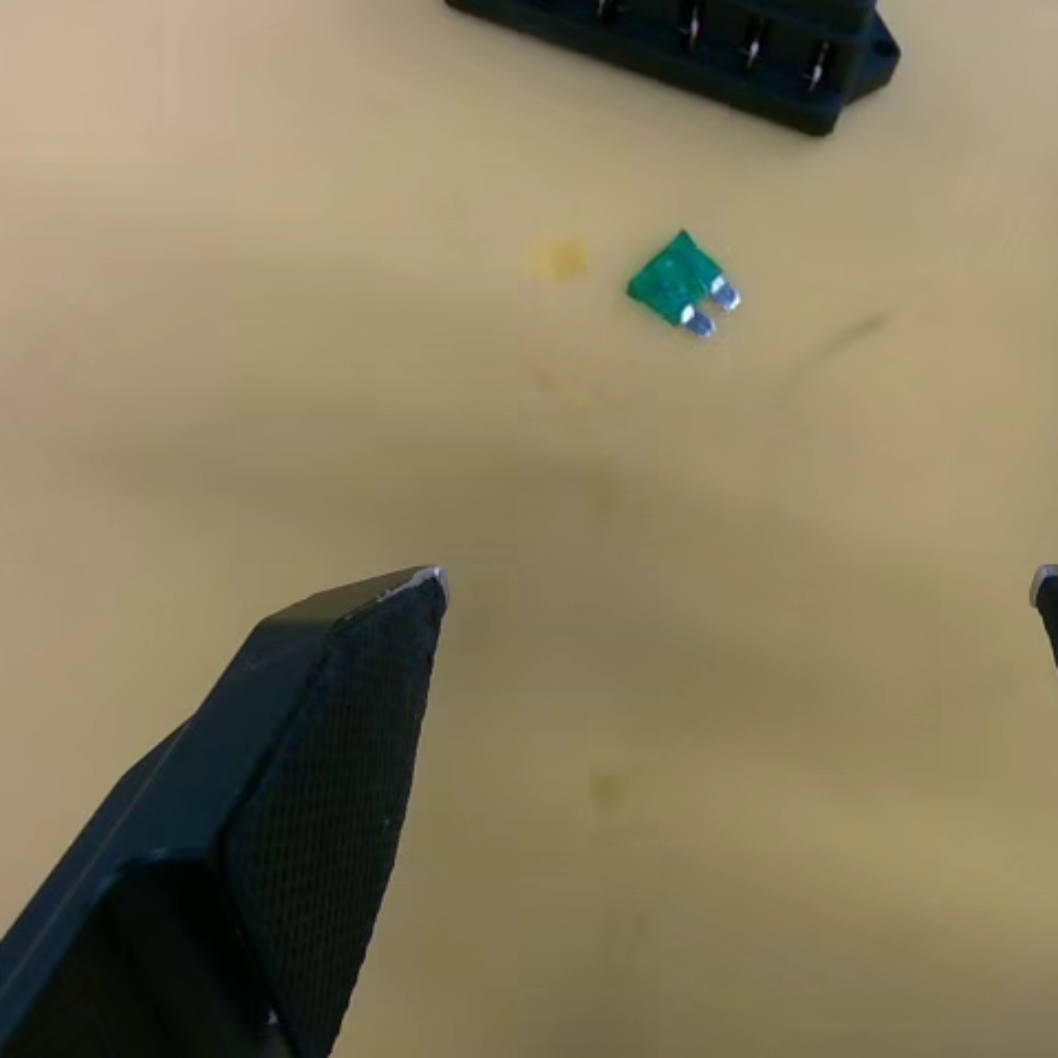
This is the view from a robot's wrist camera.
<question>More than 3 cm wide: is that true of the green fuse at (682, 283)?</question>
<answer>no</answer>
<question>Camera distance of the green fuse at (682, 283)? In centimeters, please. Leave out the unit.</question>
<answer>18.0</answer>
